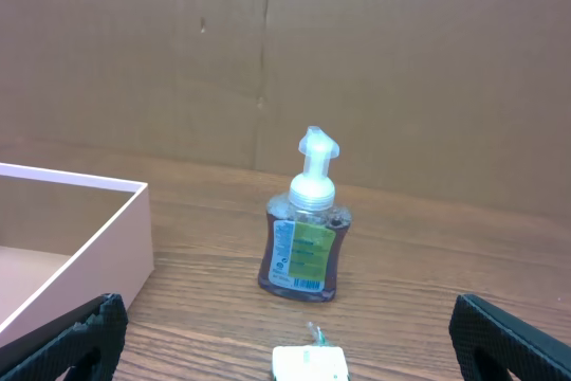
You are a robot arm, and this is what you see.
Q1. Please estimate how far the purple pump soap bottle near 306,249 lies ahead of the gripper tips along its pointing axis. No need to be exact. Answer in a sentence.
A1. The gripper's remaining advance to be level with the purple pump soap bottle near 306,249 is 0.20m.

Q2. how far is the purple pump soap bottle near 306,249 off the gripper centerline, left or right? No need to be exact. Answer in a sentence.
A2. The lateral move that lines the hand up with the purple pump soap bottle near 306,249 is 0.02m right.

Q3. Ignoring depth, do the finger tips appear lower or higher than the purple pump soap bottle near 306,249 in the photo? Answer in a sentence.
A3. The finger tips are lower in the photo.

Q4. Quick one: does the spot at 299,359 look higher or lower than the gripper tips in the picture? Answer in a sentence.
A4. In the picture, the spot at 299,359 appears lower than the gripper tips.

